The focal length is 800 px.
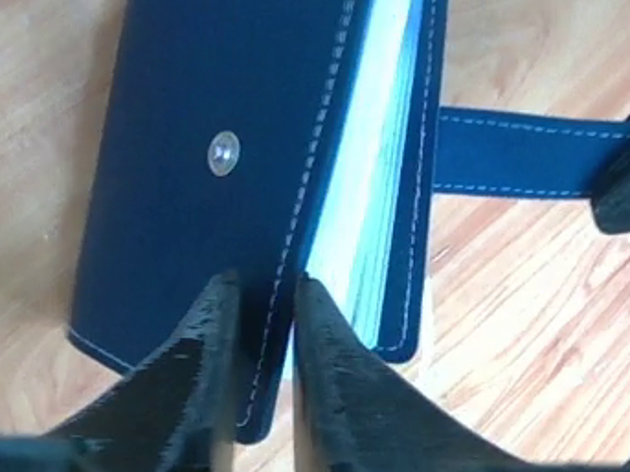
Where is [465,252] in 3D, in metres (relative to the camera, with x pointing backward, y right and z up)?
(-0.263, 0.049, -0.005)

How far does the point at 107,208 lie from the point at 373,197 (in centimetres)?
6.2

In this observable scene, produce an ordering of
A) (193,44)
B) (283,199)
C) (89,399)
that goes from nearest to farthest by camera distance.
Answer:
(283,199)
(193,44)
(89,399)

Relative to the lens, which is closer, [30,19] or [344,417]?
[344,417]

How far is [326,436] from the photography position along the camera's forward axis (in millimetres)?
81

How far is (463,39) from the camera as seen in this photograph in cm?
25.3

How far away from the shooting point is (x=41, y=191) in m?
0.19

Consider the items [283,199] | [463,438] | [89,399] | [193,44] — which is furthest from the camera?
[89,399]

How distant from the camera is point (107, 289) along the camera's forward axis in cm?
18.1

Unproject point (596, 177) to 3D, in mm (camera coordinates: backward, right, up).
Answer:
(-186, 65, 14)

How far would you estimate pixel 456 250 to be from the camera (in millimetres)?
261

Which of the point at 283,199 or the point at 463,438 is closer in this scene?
the point at 463,438

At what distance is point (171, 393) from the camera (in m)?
0.09

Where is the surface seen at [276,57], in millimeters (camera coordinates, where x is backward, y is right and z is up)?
(-154, -8, 35)

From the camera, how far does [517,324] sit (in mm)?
279

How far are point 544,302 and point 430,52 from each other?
0.448 ft

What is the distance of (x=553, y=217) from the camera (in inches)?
11.12

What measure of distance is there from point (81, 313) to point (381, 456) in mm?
130

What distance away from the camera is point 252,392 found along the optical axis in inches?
5.67

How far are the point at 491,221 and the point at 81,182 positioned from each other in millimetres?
137

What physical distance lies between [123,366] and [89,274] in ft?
0.08

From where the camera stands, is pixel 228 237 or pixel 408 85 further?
pixel 408 85

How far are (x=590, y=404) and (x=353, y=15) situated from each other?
0.21 m
